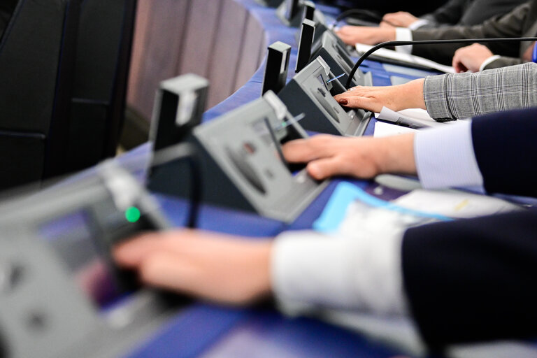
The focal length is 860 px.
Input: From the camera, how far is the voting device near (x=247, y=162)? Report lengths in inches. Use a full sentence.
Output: The camera depth at the voting device near (x=247, y=162) is 38.8 inches.
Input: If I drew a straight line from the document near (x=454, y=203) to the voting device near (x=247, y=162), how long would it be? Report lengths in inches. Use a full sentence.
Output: distance from the document near (x=454, y=203) to the voting device near (x=247, y=162) is roughly 11.3 inches
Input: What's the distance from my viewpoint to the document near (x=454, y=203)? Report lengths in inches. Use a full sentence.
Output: Looking through the camera, the document near (x=454, y=203) is about 43.2 inches away.
